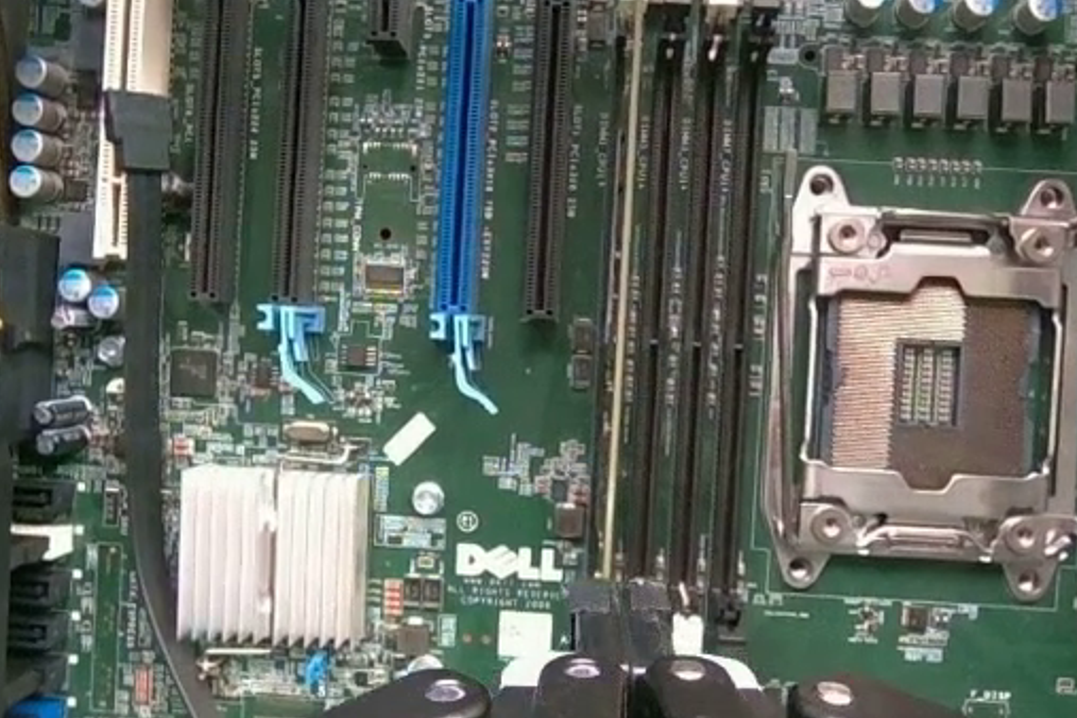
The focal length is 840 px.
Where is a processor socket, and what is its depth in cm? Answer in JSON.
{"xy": [927, 391], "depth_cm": 20.3}
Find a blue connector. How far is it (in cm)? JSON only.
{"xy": [455, 317], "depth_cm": 19.4}
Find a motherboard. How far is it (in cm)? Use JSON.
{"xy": [483, 58], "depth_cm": 20.2}
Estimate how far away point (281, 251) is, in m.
0.206
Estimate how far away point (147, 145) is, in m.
0.191
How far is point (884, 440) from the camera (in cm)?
20.2
